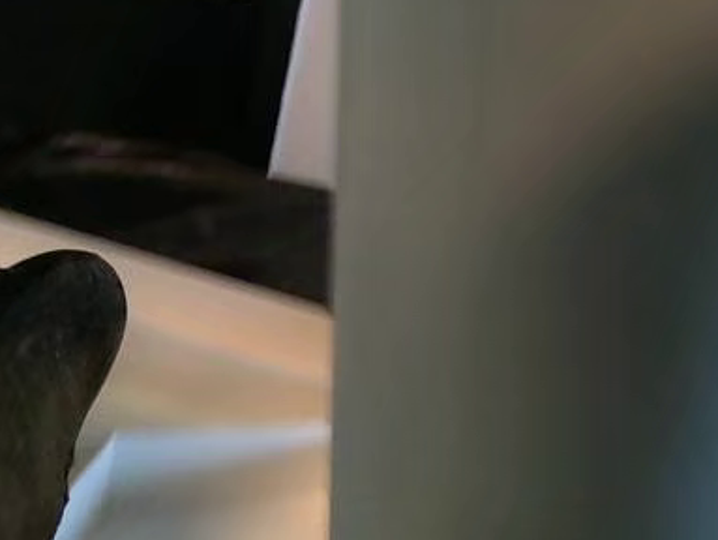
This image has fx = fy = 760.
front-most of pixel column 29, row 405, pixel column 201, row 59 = pixel column 29, row 405
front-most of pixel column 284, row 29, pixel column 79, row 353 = pixel column 79, row 353
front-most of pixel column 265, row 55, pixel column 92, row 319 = pixel column 92, row 319
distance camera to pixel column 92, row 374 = 0.084 metres
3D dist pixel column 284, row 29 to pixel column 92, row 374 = 0.683 metres
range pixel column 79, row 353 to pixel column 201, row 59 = 0.720 metres
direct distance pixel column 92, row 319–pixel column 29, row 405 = 0.016 metres
